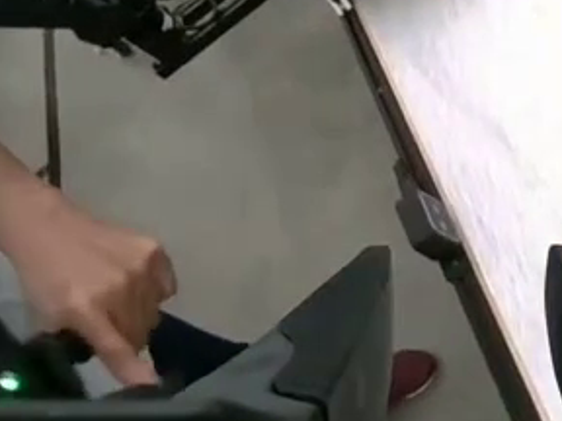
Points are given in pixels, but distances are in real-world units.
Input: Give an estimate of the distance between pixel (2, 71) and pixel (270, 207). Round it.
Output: 1.9 m
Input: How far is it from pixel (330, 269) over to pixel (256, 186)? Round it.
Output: 0.4 m
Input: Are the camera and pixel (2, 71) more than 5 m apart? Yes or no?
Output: no
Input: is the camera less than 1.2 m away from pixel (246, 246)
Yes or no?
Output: no
